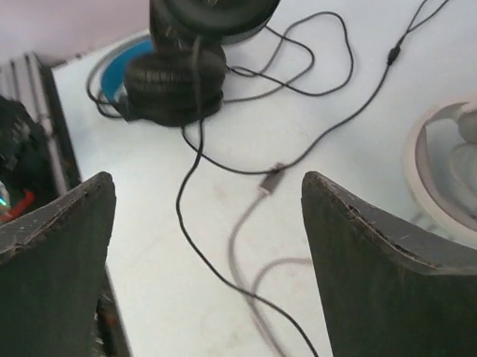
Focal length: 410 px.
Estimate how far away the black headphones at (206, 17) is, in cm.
20.9
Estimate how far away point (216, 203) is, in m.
0.52
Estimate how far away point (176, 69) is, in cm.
54.2
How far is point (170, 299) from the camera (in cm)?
45.6
